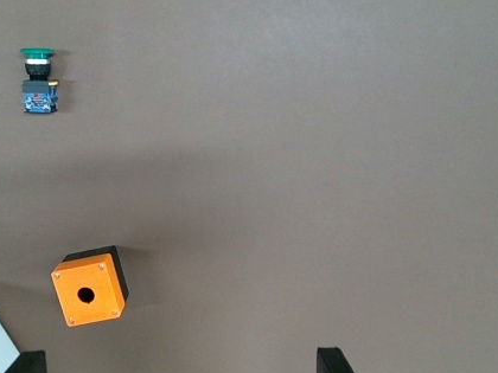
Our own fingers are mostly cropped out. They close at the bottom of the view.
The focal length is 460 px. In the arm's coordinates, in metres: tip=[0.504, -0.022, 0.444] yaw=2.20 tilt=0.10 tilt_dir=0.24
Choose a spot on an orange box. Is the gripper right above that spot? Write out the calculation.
Orange box: pixel (89, 282)
Where the gripper would land: (214, 163)
Error right in the picture: about -0.157 m
Error up in the picture: about -0.141 m
Picture right, in the arm's axes = (cos(yaw), sin(yaw)) = (cos(2.20), sin(2.20)) = (-0.589, 0.808)
Picture up, in the arm's axes = (-sin(yaw), cos(yaw)) = (-0.808, -0.589)
Move = error right * picture right + error up * picture up = -0.157 * (-0.589, 0.808) + (-0.141) * (-0.808, -0.589) = (0.206, -0.044) m
Goal = tip + move = (0.504, -0.022) + (0.206, -0.044) = (0.710, -0.066) m
Length of the move = sqrt(0.206^2 + (-0.044)^2) = 0.211 m
Lined up (within 0.02 m)? 0.211 >= 0.02, so no
